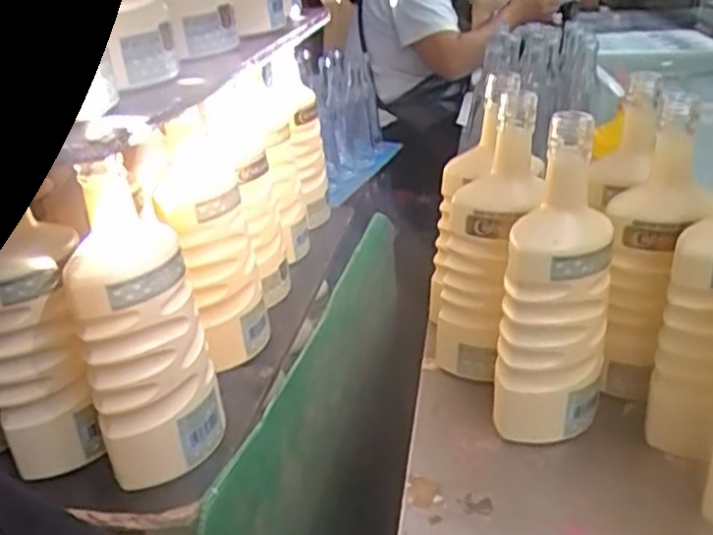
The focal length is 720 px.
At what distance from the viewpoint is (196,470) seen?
0.544 metres

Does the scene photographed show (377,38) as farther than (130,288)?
Yes

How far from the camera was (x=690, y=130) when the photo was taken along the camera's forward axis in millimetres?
526

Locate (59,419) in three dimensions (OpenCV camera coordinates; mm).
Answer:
(-221, 113, 534)

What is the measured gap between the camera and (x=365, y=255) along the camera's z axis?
86.2 cm

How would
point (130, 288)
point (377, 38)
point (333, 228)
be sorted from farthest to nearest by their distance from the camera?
1. point (377, 38)
2. point (333, 228)
3. point (130, 288)

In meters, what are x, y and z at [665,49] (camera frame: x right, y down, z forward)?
(0.473, -0.333, 1.100)

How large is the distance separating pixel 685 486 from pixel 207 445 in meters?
0.357

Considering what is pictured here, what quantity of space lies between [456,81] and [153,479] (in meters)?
1.093

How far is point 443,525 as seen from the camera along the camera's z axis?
504mm

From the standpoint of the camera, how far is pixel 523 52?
98.3cm

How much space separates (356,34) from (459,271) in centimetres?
106.3

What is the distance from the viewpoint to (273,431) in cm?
60.9

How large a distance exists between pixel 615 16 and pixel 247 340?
1.055 meters

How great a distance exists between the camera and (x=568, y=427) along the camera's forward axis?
57.4 centimetres

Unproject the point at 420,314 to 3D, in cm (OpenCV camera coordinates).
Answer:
(16.0, 11.6, 179.2)

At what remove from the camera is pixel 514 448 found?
1.896ft

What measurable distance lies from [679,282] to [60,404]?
45.6cm

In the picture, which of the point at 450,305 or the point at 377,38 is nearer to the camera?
the point at 450,305

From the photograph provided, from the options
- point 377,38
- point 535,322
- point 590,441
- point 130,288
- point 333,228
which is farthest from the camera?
point 377,38

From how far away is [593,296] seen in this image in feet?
1.737

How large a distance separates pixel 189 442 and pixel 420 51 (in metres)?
1.079

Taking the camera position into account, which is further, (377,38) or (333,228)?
(377,38)
